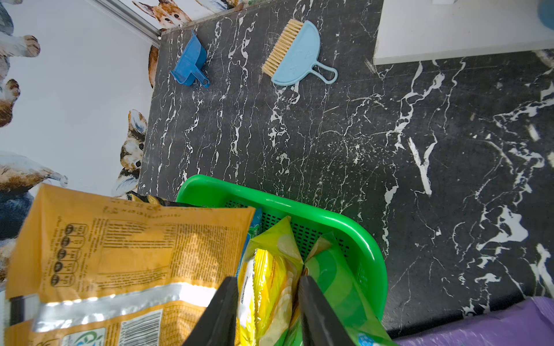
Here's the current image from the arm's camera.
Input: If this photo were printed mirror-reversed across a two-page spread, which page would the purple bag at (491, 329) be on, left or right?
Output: Left.
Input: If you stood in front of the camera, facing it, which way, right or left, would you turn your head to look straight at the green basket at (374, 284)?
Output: Left.
